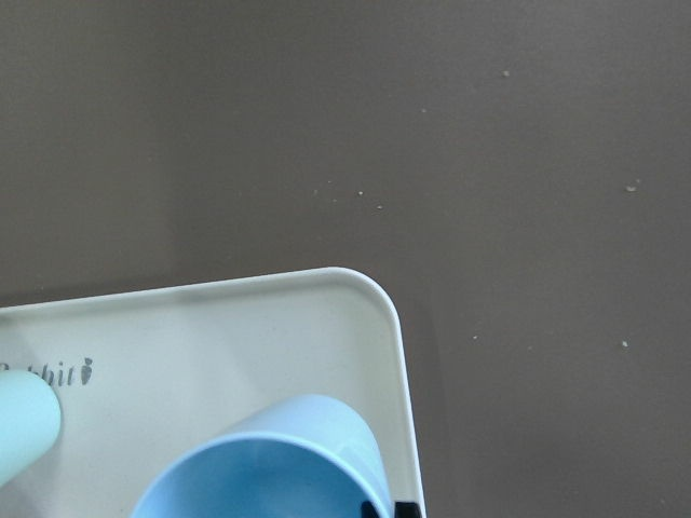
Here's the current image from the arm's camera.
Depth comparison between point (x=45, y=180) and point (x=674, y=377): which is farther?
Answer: point (x=45, y=180)
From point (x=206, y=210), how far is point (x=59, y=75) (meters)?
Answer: 0.126
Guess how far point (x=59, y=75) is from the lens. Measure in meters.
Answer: 0.301
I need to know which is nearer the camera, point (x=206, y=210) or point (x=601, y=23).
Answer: point (x=601, y=23)
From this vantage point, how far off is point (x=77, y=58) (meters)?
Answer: 0.298
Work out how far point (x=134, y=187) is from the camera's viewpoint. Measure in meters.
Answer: 0.295
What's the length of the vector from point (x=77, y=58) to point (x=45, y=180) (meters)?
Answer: 0.076
